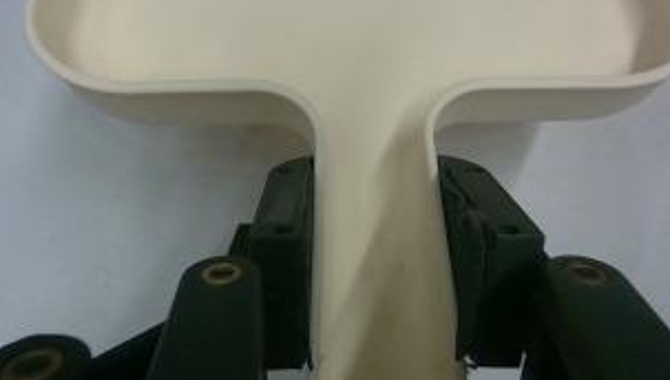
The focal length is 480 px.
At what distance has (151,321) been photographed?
0.158m

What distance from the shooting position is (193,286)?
65 millimetres

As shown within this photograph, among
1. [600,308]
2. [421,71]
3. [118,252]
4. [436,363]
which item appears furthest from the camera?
[118,252]

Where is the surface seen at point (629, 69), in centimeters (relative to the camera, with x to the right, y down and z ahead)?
(7.3, -3.0, 11.9)

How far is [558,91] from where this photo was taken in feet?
0.319

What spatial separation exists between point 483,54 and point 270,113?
0.059 meters

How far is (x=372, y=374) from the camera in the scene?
0.086 metres

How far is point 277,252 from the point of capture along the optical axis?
0.071 meters

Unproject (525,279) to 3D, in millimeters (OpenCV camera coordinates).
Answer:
(28, 13, 71)

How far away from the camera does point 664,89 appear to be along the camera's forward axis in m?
0.179

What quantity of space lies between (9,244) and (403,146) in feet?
0.478

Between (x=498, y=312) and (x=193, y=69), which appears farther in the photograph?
(x=193, y=69)

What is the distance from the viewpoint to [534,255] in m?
0.070

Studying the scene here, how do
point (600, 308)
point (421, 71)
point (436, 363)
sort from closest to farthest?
1. point (600, 308)
2. point (436, 363)
3. point (421, 71)

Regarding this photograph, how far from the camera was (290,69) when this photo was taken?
0.121m

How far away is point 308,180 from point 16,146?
5.75 inches

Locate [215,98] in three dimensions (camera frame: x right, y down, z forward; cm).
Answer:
(-2.4, -1.9, 9.7)

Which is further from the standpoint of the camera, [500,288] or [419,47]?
[419,47]

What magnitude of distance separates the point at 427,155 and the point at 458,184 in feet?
0.033

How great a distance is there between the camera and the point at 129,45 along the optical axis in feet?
0.417

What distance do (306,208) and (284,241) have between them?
0.037ft

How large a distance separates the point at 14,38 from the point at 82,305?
0.388ft

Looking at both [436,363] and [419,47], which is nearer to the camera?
[436,363]
